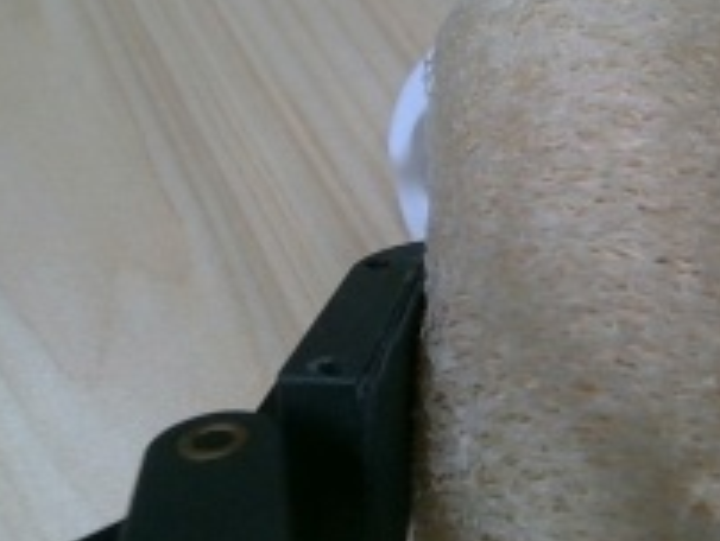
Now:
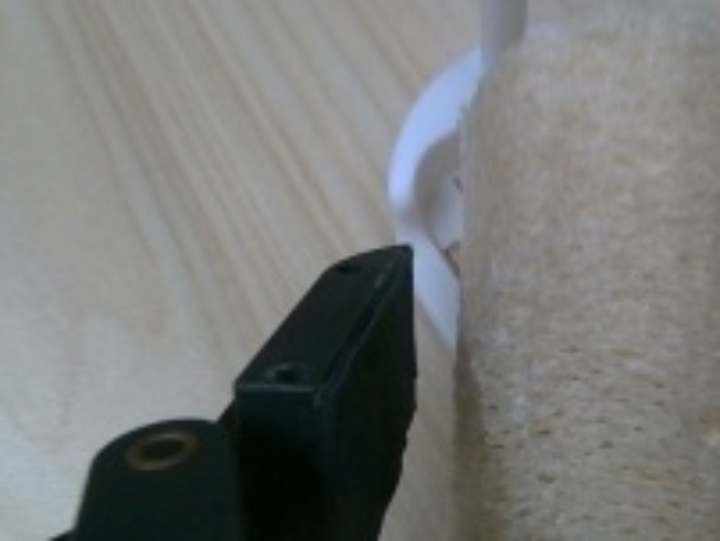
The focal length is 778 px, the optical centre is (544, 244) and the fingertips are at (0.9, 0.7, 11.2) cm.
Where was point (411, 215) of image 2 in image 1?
[409, 171]
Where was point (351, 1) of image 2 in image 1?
out of view
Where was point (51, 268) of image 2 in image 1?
[88, 229]
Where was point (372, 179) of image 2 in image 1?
[375, 145]
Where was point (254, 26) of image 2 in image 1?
[268, 13]
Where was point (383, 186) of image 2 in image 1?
[384, 150]
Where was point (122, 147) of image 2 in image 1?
[150, 122]
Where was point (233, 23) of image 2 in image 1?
[249, 10]
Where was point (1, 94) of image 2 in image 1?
[43, 78]
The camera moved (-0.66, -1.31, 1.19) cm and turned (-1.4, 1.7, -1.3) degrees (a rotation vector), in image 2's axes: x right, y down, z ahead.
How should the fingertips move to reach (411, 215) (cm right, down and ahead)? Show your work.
Match in image 1: (409, 171)
Lens distortion: small
Without the rotation = (409, 171) rotated by (1.4, -1.7, 1.3) degrees = (387, 148)
Shift in y = 148 - 215 = -67 px
Pixels from centre = 148 - 244 = -96 px
Depth = (focal length × move down - pixels from centre × move ahead) / shift = (778 × (-1.31) - (-96) × 1.19) / (-67) = (-1019.18 - (-114.24)) / (-67) = -904.94 / (-67) = 13.5 cm
Right of the camera = (x - centre x) × depth / focal length = (411 - 544) × 13.5 / 778 = -2.3 cm
Down from the camera = (y - centre y) × depth / focal length = (215 - 244) × 13.5 / 778 = -0.5 cm
Offset = (right, down, depth) - fingertips = (-2.3, -0.5, 13.5) - (0.9, 0.7, 11.2) = (-3.2, -1.2, 2.3) cm
Between the fingers? no
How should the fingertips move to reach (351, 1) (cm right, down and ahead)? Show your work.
Match in image 1: out of view, so can't triangulate
Estimated depth ≈ 16.3 cm
Right of the camera = (x - centre x) × depth / focal length = (351 - 544) × 16.3 / 778 = -4.0 cm
Down from the camera = (y - centre y) × depth / focal length = (1 - 244) × 16.3 / 778 = -5.1 cm
Offset = (right, down, depth) - fingertips = (-4.0, -5.1, 16.3) - (0.9, 0.7, 11.2) = (-4.9, -5.8, 5.1) cm
Between the fingers? no
